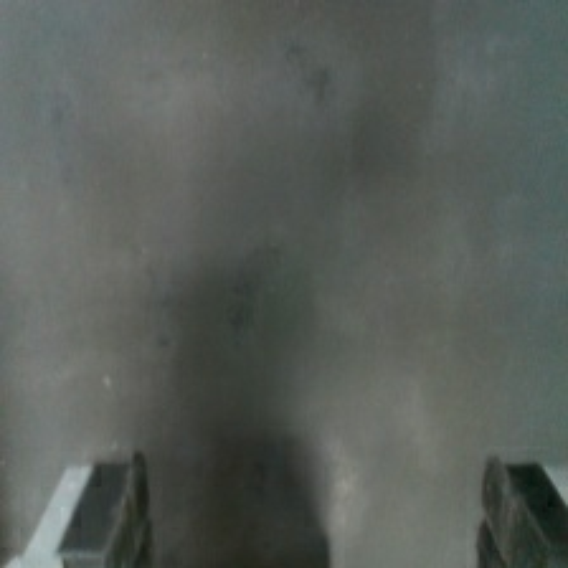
**More than 9 in between the camera and point column 356, row 338? Answer in JSON.**
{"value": false}

**Roughly how far is point column 554, row 46 from point column 483, row 155 in the actual scene? In inches, please. No need to be exact. Answer in JSON.**
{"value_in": 1}

**How far away from the viewer does point column 483, row 155 sit? In inches, please. No need to be exact. Answer in JSON.**
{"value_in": 5}

**How far away from the viewer does point column 554, row 46 sit? In inches, please. No need to be exact. Answer in JSON.**
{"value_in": 5}

**Could you work out the distance between point column 356, row 338 and point column 554, row 308? In inches, please. No need to be exact. Answer in JSON.**
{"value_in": 3}

**Is the camera closer to point column 554, row 308 than to point column 363, row 36? Answer in JSON.**
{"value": false}

**distance camera point column 206, row 412
In inches, please. No need to be exact. Answer in JSON.**
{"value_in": 5}

**What's the length of the vector from point column 206, row 412 to point column 391, row 404? In inches, please. No need to be exact. Answer in JSON.**
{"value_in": 2}

